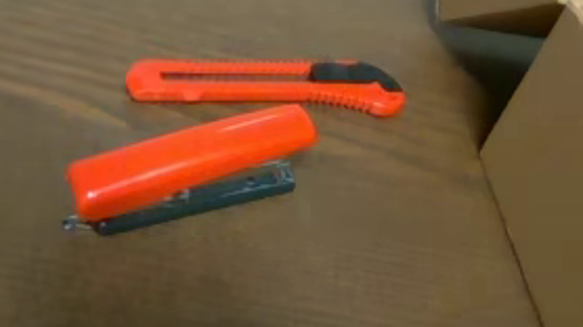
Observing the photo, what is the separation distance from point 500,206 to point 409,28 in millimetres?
141

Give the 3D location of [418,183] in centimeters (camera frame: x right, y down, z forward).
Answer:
(6.2, 0.9, 34.2)

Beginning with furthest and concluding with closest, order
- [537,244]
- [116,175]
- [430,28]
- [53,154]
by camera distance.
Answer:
[430,28], [537,244], [53,154], [116,175]

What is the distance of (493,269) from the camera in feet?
1.04

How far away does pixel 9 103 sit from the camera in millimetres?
309

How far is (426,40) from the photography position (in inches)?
16.89

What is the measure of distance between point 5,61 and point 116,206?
0.12m

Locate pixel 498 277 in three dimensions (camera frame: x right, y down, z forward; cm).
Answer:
(9.1, 5.0, 31.3)

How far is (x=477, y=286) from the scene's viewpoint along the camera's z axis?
0.31 metres

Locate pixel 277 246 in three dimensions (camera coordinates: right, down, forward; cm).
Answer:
(-0.6, 3.4, 29.5)

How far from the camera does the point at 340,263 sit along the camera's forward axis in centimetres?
29.8

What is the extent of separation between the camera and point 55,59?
0.34 meters

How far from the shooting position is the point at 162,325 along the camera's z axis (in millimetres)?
258

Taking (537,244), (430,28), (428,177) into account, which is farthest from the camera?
(430,28)

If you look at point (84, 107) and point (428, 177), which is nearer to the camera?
point (84, 107)

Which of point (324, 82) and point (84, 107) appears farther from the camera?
point (324, 82)

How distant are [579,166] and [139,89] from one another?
20.0 cm

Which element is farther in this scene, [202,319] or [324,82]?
[324,82]

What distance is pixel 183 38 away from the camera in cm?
37.2

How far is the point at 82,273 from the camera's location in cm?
26.3

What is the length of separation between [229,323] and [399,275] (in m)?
0.08

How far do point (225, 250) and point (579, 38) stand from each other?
6.87 inches
